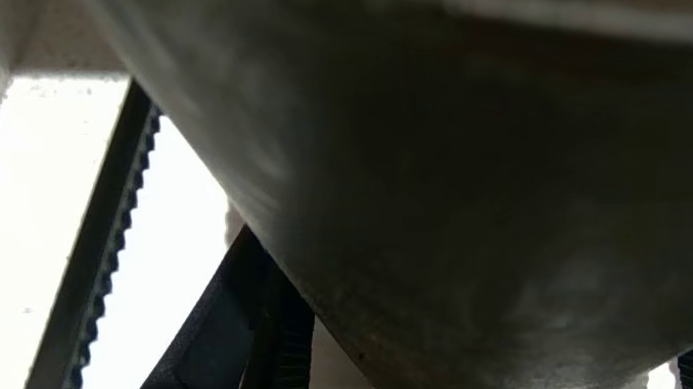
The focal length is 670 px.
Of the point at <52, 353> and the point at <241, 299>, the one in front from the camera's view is the point at <241, 299>.
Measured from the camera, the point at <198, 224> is 14.7 centimeters away.
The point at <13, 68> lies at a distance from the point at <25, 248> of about 7.9 centimeters.
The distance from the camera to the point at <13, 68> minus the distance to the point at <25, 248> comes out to 4.1 centimeters.
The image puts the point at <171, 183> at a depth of 15.4 centimeters.
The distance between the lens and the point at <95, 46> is 27.2 centimeters.
